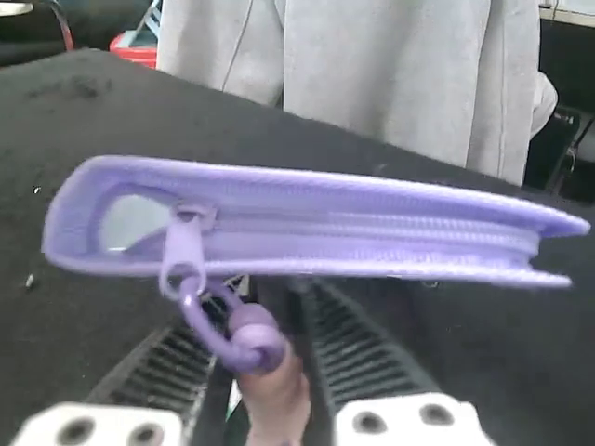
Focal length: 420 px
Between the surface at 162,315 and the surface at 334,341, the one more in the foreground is the surface at 334,341.
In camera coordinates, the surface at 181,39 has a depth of 0.549 m.
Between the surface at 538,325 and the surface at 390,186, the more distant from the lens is the surface at 538,325.
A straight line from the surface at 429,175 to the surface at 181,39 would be 0.371 m long.
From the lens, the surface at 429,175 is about 0.381 m away.
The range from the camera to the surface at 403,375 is 0.087 m.
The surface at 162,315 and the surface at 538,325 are 0.228 m apart.
